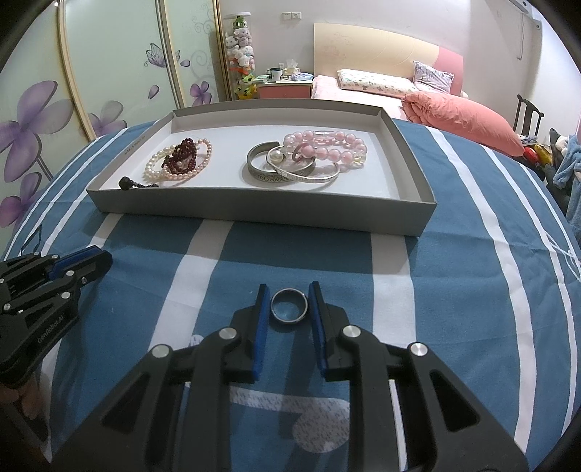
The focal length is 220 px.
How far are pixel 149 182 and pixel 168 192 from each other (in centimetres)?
9.6

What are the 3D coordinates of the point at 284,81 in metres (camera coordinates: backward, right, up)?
(-1.530, -0.045, 1.285)

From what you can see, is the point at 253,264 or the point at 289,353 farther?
the point at 253,264

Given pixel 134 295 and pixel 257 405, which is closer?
pixel 257 405

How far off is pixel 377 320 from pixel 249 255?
9.1 centimetres

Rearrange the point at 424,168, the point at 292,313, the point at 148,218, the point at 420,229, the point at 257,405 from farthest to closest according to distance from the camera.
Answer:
1. the point at 424,168
2. the point at 148,218
3. the point at 420,229
4. the point at 292,313
5. the point at 257,405

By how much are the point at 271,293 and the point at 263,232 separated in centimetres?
4.8

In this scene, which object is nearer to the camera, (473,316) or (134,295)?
(473,316)

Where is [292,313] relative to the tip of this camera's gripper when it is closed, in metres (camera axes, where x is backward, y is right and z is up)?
(0.008, 0.000, -0.007)

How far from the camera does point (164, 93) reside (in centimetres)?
106.7

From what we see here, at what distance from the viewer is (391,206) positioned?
13.0 cm

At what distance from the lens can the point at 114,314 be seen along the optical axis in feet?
0.384

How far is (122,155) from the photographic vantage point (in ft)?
0.690

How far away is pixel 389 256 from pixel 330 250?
0.041 m

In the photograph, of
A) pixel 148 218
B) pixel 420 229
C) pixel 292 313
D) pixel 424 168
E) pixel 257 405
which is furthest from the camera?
pixel 424 168

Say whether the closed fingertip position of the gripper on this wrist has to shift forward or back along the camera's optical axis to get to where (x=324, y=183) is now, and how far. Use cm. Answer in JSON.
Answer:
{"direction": "forward", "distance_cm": 6.1}

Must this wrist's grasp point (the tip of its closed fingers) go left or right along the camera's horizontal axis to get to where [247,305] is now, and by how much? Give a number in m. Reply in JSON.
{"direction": "left", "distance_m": 0.026}

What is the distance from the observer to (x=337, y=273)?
0.448 ft

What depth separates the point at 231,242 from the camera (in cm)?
15.5

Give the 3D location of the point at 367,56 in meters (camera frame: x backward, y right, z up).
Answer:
(-1.391, 0.683, 1.583)

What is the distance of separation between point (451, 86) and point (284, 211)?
2377 mm

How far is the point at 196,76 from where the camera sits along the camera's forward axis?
131.4 centimetres

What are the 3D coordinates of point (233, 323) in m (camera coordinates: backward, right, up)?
(-0.087, -0.024, -0.037)

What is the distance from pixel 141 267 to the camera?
14.2 centimetres

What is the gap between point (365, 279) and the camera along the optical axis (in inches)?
5.24

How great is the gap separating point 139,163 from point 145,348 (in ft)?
0.808

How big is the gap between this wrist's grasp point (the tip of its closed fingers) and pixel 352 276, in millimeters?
40
